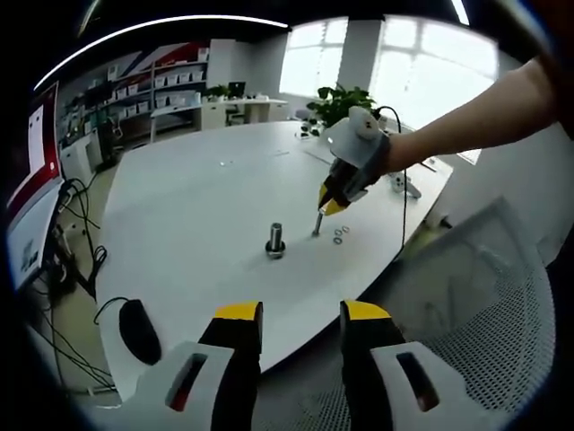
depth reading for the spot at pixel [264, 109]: 320 cm
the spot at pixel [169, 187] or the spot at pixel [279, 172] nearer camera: The spot at pixel [169, 187]
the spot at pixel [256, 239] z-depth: 37 cm
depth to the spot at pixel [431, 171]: 106 cm
